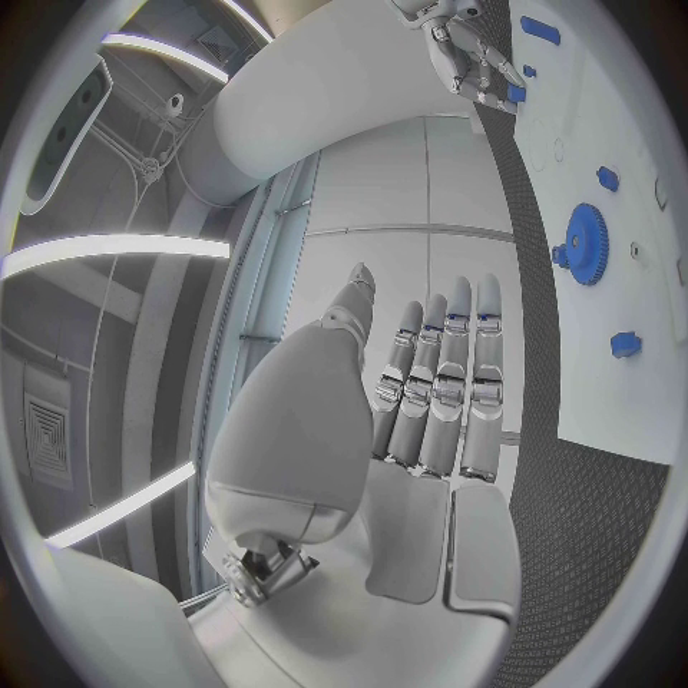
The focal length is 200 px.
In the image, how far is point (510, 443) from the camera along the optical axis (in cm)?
62.3

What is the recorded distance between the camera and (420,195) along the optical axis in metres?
0.916

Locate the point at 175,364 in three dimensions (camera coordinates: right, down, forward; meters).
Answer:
(-1.648, 0.128, 1.421)

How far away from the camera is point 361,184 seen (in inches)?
42.27

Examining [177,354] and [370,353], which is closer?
[370,353]

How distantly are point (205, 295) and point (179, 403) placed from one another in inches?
34.24

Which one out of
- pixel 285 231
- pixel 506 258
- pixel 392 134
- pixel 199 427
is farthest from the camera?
pixel 285 231

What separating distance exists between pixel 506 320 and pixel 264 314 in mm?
1764

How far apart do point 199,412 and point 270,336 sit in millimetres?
840

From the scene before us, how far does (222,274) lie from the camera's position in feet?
4.820

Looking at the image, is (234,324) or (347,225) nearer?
(347,225)

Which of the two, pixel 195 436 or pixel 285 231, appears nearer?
pixel 195 436

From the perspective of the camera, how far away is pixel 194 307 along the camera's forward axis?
1.528m

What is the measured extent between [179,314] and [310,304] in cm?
148.8

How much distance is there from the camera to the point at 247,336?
164.5 centimetres

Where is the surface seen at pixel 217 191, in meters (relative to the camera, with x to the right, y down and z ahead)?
(-1.275, -1.228, 1.403)

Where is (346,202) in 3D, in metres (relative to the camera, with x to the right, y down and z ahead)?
(-0.010, -0.740, 1.098)

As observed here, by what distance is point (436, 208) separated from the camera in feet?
2.864

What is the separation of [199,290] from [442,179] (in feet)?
7.013

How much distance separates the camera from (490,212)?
0.750 meters

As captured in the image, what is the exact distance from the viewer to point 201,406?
137.0 cm

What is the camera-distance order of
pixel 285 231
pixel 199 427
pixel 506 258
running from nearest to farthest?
pixel 506 258 → pixel 199 427 → pixel 285 231

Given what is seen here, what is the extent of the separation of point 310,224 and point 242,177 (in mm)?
873
